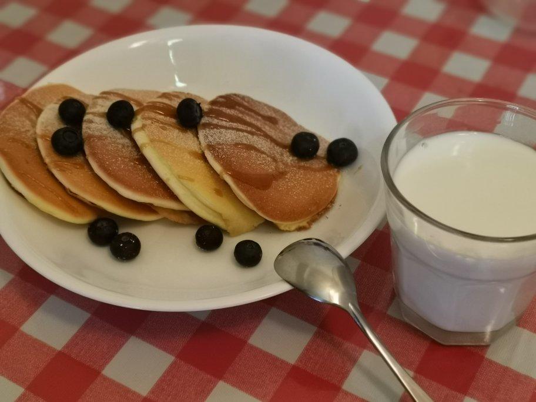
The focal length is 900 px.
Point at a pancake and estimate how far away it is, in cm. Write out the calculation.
Pixel: (187, 165)
Endpoints: (144, 105), (239, 233)
Span in the image = √((239 − 144)² + (233 − 105)²) = 159 px
Physical span ≈ 7.8 cm
Depth = focal length × physical span ÷ span in the image = 900 × 7.8 ÷ 159 = 44.2 cm
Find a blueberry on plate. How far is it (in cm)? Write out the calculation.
Pixel: (67, 141)
Endpoints: (52, 137), (83, 145)
Span in the image = √((83 − 52)² + (145 − 137)²) = 32 px
Physical span ≈ 1.6 cm
Depth = focal length × physical span ÷ span in the image = 900 × 1.6 ÷ 32 = 45.0 cm
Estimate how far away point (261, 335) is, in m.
0.412
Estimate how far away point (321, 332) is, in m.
0.411
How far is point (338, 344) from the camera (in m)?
0.407
